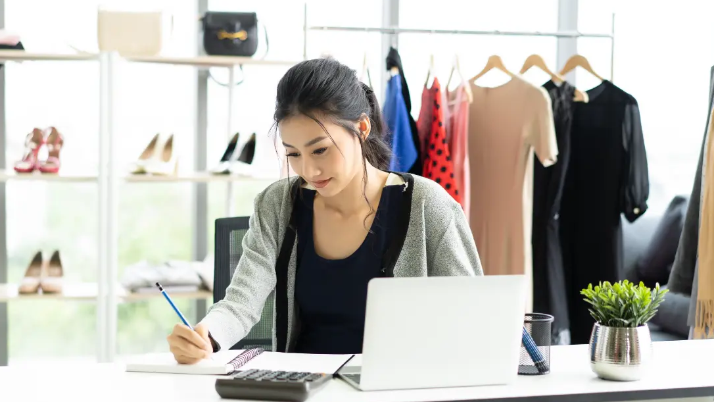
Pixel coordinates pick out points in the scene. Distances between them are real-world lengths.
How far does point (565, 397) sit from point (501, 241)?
1642mm

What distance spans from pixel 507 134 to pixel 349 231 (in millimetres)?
1222

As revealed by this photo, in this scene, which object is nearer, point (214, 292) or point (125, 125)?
point (214, 292)

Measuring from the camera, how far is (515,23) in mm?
3782

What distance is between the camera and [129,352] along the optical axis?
364 cm

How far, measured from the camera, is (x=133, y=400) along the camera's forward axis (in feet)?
3.85

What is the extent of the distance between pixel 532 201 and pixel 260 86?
1414 millimetres

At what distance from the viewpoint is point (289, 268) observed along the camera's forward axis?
1810 millimetres

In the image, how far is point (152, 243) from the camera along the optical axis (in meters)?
3.67

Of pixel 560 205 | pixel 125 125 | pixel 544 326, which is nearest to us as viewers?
pixel 544 326

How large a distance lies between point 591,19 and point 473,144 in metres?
1.25

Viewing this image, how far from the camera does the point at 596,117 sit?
2.90 metres

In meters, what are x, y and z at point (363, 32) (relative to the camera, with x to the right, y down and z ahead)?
(0.03, -0.79, 3.58)

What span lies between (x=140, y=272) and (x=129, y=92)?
0.91 meters

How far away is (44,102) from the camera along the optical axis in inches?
135

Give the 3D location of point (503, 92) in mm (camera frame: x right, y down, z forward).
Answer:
(553, -408, 2882)

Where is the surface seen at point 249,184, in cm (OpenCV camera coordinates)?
(-51, -8, 365)

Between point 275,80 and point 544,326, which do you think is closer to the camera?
point 544,326

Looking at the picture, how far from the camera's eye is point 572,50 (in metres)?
3.69

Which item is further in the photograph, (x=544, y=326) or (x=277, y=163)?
(x=277, y=163)

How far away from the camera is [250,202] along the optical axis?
3.70 m

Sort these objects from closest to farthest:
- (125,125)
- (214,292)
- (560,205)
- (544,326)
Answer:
(544,326), (214,292), (560,205), (125,125)

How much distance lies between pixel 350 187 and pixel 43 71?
216 centimetres
